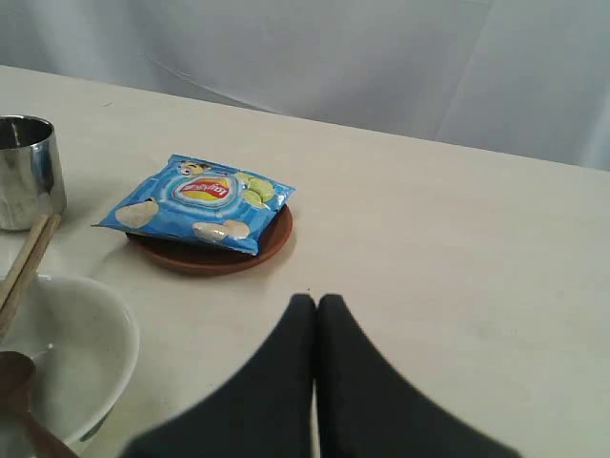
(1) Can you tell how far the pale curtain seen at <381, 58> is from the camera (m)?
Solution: 0.853
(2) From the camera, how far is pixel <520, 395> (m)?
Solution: 0.330
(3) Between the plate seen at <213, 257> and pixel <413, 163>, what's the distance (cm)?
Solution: 32.7
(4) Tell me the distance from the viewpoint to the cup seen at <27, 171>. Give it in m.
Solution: 0.385
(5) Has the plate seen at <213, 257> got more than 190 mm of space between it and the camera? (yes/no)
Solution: Yes.
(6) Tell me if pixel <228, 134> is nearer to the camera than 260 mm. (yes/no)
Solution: No.
